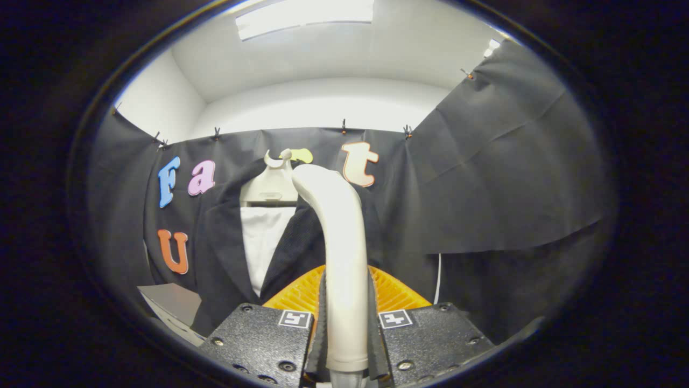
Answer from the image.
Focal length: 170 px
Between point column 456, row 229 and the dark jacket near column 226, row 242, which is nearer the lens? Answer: the dark jacket near column 226, row 242
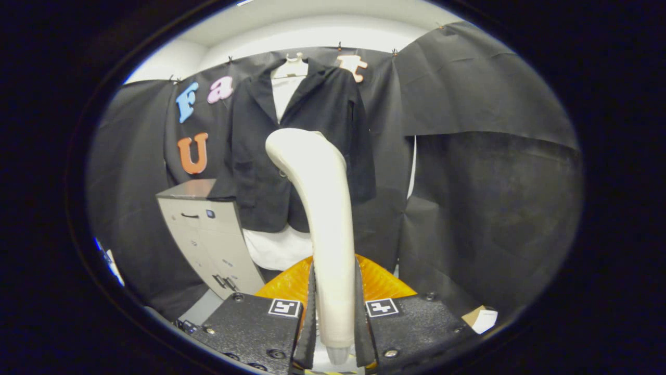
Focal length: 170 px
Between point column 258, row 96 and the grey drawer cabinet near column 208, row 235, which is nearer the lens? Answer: point column 258, row 96
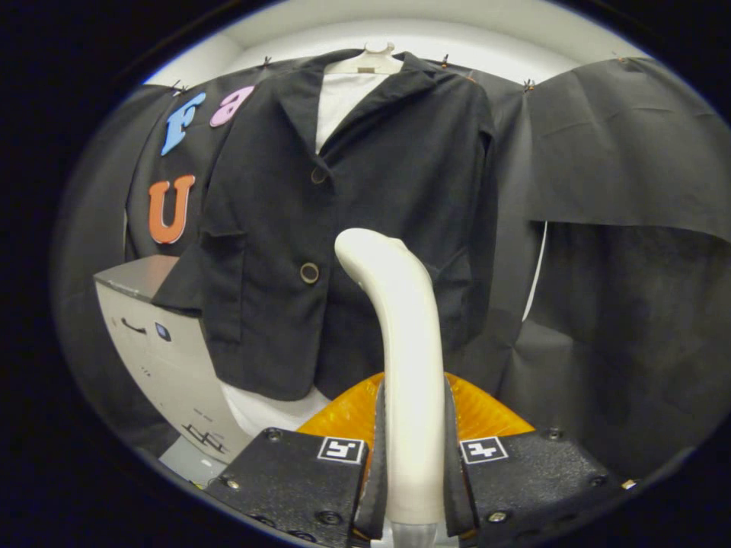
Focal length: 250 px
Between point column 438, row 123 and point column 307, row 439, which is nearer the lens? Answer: point column 307, row 439
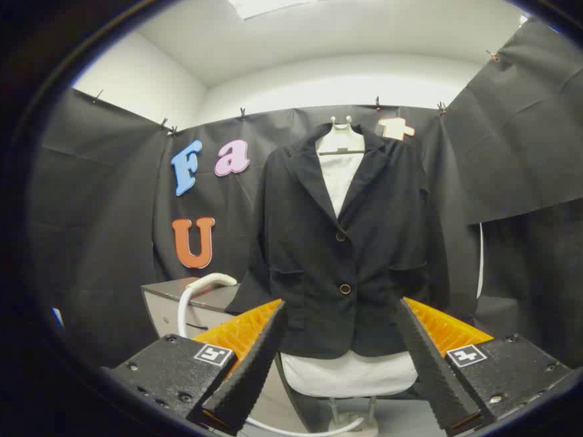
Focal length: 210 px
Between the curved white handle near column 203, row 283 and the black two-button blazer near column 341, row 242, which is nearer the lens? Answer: the black two-button blazer
